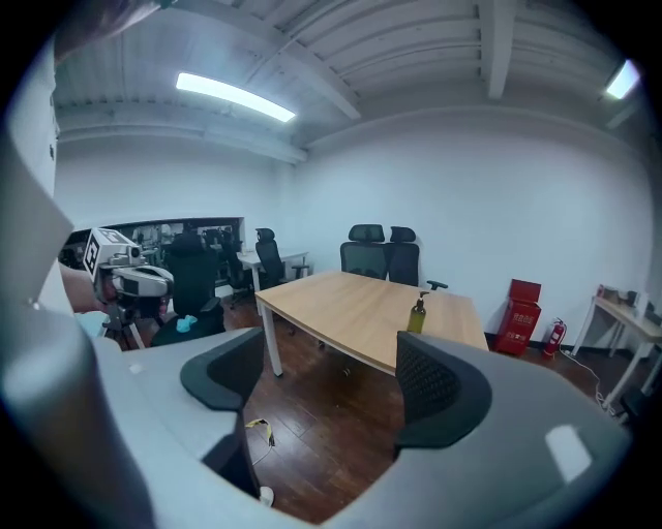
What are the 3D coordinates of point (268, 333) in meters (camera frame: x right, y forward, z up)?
(-0.348, 0.775, -0.380)

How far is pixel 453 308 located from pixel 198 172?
2678 mm

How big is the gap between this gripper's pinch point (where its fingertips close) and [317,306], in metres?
0.543

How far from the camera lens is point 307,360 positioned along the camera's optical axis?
1.008 meters

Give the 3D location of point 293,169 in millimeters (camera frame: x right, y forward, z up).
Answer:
(-578, 2071, 1386)

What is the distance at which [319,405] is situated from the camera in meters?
0.670

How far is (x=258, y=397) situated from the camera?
67.5 centimetres

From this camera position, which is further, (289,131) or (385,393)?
(289,131)

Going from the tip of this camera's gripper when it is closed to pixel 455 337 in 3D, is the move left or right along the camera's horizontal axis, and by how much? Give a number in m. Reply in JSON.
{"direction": "right", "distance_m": 0.405}

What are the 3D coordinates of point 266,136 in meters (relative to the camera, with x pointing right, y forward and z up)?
(-0.790, 1.484, 1.520)

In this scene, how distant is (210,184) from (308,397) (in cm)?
238.1

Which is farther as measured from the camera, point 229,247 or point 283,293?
point 229,247

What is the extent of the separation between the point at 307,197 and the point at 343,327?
6.252 ft

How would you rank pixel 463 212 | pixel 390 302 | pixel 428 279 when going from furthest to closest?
pixel 428 279
pixel 463 212
pixel 390 302

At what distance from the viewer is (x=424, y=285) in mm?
1339

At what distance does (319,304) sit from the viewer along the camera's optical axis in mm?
656

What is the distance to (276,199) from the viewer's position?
2221 millimetres

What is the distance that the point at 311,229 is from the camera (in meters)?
2.058

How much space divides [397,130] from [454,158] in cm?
59.2

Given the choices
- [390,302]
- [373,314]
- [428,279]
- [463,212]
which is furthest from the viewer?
[428,279]

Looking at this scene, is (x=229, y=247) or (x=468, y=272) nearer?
(x=468, y=272)

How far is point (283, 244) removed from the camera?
7.704 ft

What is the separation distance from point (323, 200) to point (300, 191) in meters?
0.463

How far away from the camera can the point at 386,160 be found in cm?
130.4

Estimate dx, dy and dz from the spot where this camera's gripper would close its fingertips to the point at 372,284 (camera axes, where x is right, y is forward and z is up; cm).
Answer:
(25.7, 83.4, -7.7)

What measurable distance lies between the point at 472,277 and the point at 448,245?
1.137ft

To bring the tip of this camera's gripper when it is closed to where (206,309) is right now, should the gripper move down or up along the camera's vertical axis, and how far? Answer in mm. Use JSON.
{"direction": "down", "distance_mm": 182}
